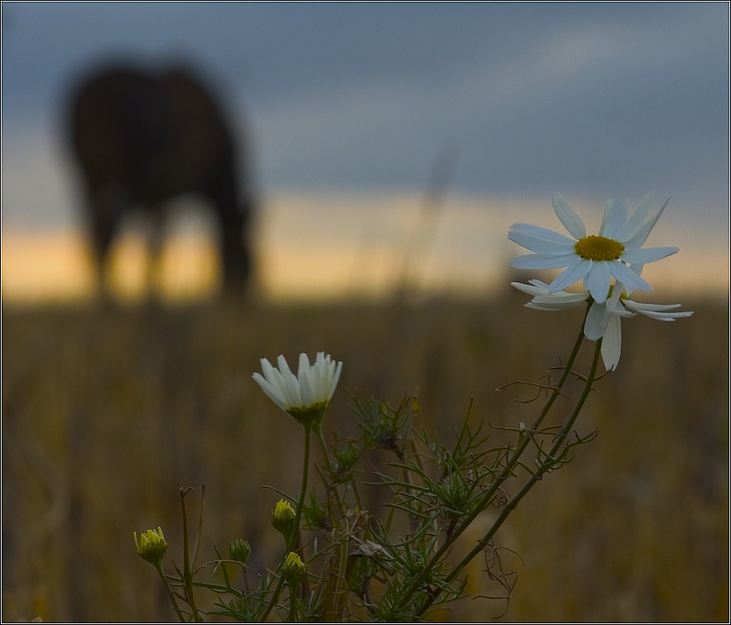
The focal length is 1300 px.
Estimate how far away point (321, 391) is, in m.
0.370
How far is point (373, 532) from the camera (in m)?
0.375
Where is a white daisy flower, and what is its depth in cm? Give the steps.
Location: (600, 312)
Edges: (512, 284), (689, 315)
Size in the image = √((689 - 512)² + (315 - 284)²) = 180 px
Actual size ≈ 4.7 cm
Distance = focal length × actual size / size in the image = 1300 × 4.7 / 180 = 33.9 cm
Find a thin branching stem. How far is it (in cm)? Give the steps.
Location: (498, 479)
Edges: (402, 607), (588, 309)
Size in the image = √((588 - 402)² + (607 - 309)²) = 351 px
Actual size ≈ 9.4 cm
Distance = focal length × actual size / size in the image = 1300 × 9.4 / 351 = 34.8 cm
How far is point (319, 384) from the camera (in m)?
0.371
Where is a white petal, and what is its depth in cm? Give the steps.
Location: (543, 261)
Edges: (508, 263), (578, 258)
Size in the image = √((578 - 508)² + (263 - 258)²) = 70 px
Actual size ≈ 1.8 cm
Distance = focal length × actual size / size in the image = 1300 × 1.8 / 70 = 33.4 cm
